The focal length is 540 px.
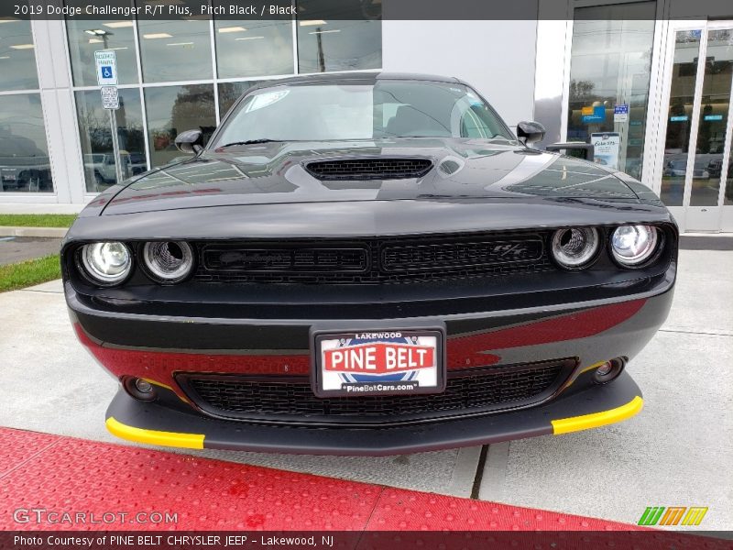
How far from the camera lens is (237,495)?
5.78ft

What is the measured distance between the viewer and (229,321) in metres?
1.45

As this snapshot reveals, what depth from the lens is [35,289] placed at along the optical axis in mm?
4500

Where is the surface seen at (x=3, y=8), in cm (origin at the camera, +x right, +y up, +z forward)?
(-660, 484, 985)

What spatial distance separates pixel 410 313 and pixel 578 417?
0.64 meters

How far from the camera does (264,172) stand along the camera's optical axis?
1847mm

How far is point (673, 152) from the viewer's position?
6.64 m

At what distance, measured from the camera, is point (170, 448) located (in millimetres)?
2068

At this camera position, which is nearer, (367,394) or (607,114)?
(367,394)

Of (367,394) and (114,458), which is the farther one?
(114,458)

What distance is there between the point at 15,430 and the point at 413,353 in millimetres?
1809

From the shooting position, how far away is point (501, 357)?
4.95 ft

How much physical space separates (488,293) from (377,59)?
720 cm

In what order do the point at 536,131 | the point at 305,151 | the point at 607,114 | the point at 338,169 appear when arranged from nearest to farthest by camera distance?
the point at 338,169 → the point at 305,151 → the point at 536,131 → the point at 607,114

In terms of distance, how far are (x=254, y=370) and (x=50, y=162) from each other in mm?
10070

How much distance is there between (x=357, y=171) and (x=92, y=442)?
1476 mm

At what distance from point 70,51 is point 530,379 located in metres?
10.4

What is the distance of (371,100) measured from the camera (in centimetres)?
277

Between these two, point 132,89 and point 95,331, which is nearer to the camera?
point 95,331

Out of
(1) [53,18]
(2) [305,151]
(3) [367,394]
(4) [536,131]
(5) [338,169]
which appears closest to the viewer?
(3) [367,394]

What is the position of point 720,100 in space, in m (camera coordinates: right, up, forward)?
(4.20, 2.07, 6.42)

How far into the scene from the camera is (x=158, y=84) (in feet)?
30.1

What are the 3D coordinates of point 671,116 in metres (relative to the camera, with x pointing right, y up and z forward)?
(3.68, 1.91, 6.54)
